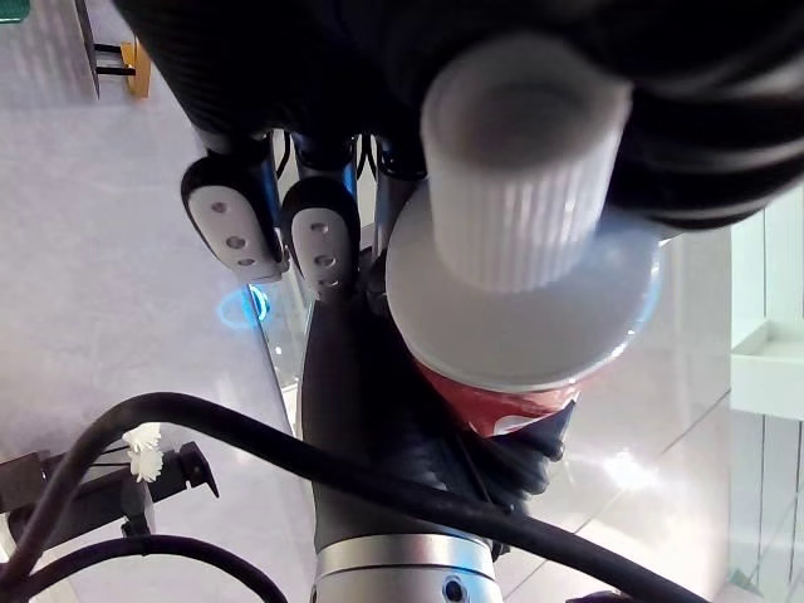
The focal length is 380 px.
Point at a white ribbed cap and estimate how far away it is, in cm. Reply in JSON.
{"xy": [523, 122], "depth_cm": 5.1}
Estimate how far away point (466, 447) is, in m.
0.105
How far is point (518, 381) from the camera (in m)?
0.082
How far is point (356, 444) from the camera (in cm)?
10.6
